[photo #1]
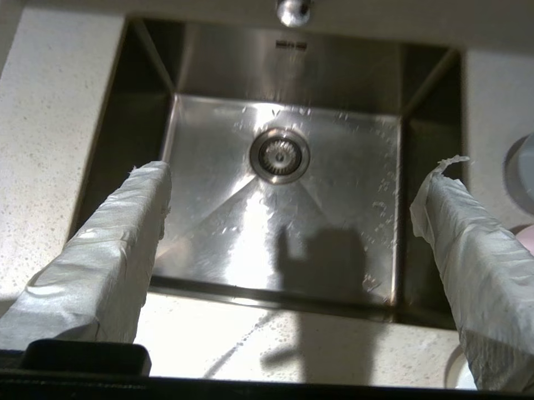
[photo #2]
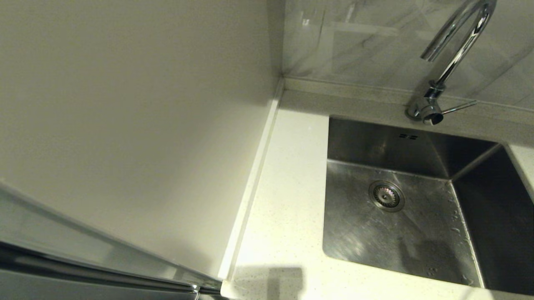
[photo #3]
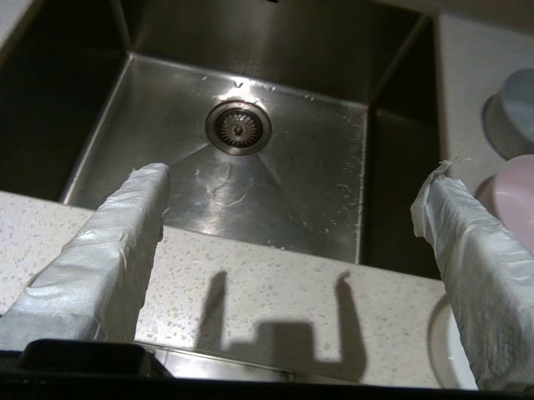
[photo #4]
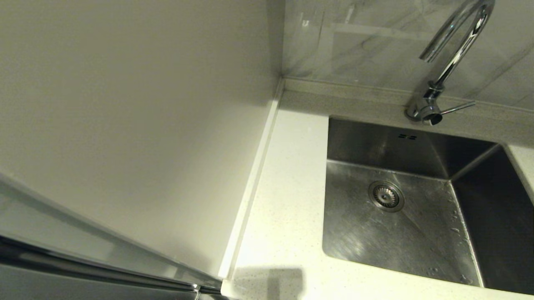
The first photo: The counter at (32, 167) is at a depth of 478 mm.
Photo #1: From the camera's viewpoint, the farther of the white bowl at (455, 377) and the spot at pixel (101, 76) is the spot at pixel (101, 76).
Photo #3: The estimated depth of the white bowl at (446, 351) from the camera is 290 mm.
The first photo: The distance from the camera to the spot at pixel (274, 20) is 563 mm.
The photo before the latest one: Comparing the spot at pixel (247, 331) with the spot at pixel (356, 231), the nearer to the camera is the spot at pixel (247, 331).
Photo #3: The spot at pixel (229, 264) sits 315 mm from the camera.
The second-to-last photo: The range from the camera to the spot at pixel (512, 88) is 434 mm.
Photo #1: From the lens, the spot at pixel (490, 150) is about 492 mm away.
